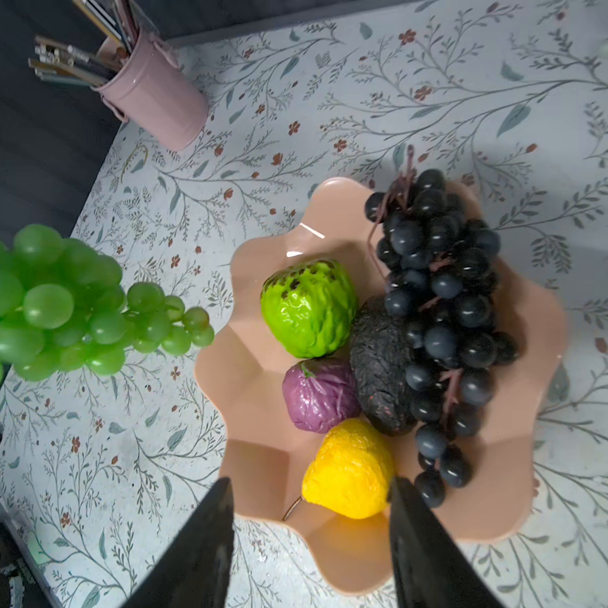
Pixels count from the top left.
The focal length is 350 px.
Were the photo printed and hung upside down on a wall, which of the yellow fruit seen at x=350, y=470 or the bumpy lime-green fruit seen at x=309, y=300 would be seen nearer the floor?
the bumpy lime-green fruit

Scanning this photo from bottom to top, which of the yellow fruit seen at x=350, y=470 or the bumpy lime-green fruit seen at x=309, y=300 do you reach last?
the bumpy lime-green fruit

